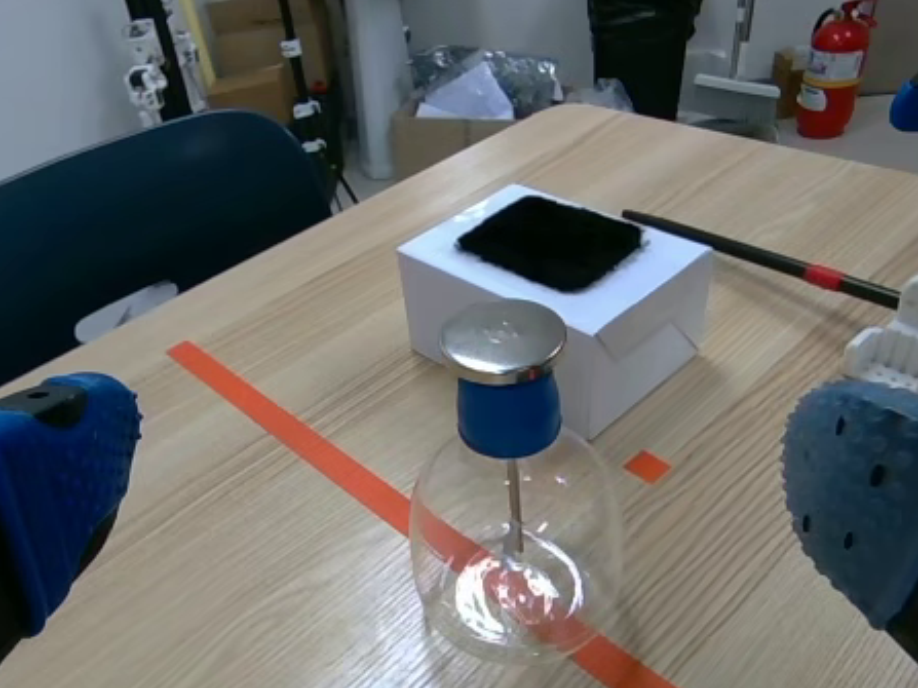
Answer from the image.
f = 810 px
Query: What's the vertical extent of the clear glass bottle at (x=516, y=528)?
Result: 15.6 centimetres
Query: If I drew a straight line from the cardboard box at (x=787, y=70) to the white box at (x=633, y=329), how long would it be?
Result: 247.7 centimetres
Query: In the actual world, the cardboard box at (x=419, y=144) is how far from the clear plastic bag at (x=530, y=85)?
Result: 36.0 centimetres
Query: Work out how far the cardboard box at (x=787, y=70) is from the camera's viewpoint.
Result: 242.8 centimetres
